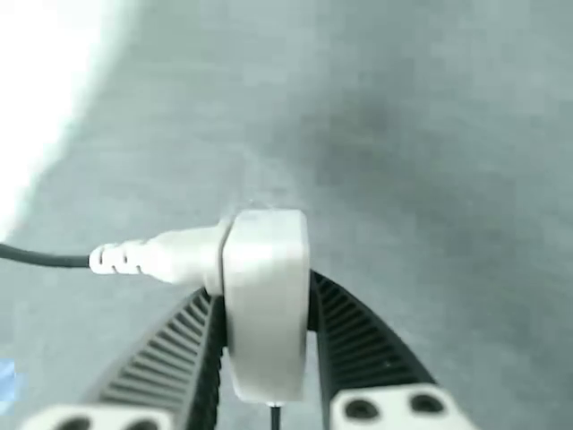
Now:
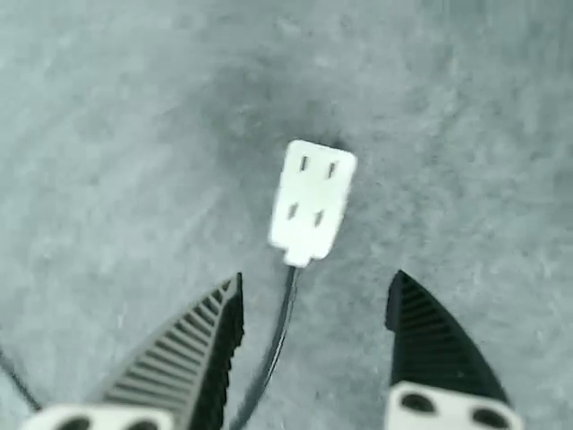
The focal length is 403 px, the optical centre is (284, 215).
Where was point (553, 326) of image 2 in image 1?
out of view
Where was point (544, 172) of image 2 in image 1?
out of view
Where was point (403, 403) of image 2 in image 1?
on the gripper
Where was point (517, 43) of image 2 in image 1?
out of view
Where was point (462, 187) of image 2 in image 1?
out of view
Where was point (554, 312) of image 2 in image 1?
out of view
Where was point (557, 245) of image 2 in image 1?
out of view
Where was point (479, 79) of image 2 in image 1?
out of view
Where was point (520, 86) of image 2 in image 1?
out of view
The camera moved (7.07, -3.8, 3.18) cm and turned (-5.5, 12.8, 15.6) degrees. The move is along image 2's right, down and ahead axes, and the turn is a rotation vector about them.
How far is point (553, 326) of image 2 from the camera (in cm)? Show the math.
Same point in image 1: out of view, so can't triangulate
Estimated depth ≈ 18.7 cm
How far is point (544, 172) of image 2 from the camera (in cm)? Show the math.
Same point in image 1: out of view, so can't triangulate
Estimated depth ≈ 18.2 cm
